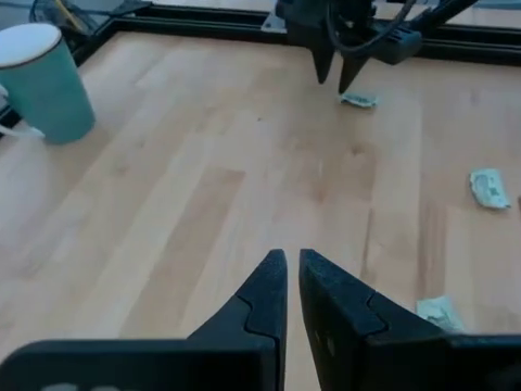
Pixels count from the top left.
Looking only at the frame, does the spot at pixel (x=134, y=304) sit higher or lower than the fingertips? lower
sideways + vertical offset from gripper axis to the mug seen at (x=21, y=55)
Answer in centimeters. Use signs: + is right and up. -25.8, 7.2
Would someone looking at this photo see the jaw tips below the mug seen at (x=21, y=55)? yes
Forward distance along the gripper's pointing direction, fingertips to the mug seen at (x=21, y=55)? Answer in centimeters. 29.6
